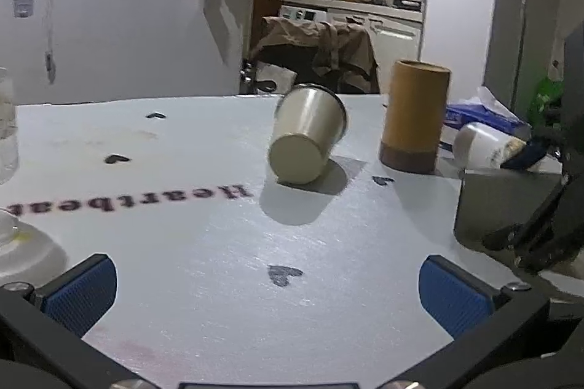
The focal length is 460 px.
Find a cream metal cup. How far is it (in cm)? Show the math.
Pixel: (307, 141)
Opposite edges: (273, 124), (333, 147)
Size in the image = sqrt((333 - 273)^2 + (147 - 124)^2) = 64 px
Physical size: about 6.3 cm
Depth = focal length * physical size / size in the image = 460 * 6.3 / 64 = 45.3 cm
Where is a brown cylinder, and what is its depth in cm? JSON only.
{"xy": [414, 117], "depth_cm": 48.1}
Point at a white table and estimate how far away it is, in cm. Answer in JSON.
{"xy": [208, 244], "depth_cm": 32.8}
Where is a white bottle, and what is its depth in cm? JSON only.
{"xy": [487, 147], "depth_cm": 45.3}
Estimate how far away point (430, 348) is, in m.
0.23
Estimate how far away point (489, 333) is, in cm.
7.4
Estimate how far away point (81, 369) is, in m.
0.07
